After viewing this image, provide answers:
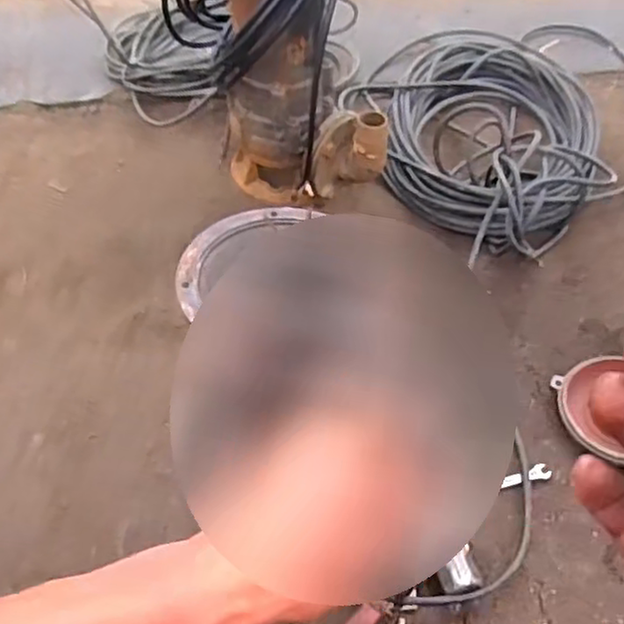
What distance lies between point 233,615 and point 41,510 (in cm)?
68.3

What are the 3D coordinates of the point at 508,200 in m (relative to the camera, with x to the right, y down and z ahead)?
(0.302, -0.162, 1.051)

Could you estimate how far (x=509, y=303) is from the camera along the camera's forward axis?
104.4 cm

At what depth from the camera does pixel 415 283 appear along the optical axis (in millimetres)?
646

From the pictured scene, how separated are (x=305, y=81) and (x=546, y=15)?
0.78 metres

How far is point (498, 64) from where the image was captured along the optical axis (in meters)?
1.41

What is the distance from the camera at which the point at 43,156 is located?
4.277 ft

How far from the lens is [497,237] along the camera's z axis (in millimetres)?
1100

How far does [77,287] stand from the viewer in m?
1.12

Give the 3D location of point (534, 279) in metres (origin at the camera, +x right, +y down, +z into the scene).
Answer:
(0.366, -0.048, 1.107)

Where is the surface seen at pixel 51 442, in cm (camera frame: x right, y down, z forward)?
(-34.7, 18.2, 93.2)

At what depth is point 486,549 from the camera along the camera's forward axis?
80.3cm

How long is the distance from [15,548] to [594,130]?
1.16 meters

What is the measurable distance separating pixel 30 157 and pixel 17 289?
29.5 cm

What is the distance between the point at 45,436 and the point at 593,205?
3.156 ft

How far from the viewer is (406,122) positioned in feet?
4.24

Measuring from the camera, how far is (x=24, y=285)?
1.13m
